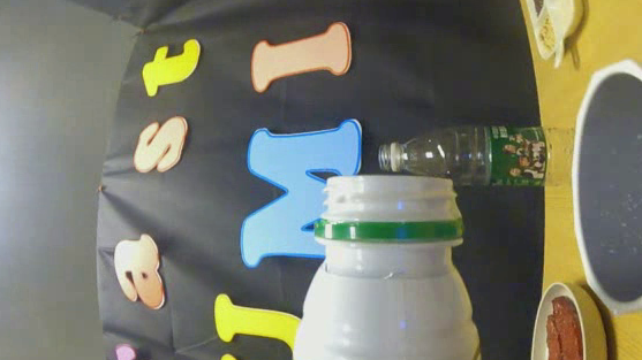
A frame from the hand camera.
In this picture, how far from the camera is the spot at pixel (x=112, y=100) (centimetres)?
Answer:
133.9 cm
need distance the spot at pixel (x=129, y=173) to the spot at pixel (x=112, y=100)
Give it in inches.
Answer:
17.5 in
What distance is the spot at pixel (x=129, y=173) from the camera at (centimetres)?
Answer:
115.3 cm
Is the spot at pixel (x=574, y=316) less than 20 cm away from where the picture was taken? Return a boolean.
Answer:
false
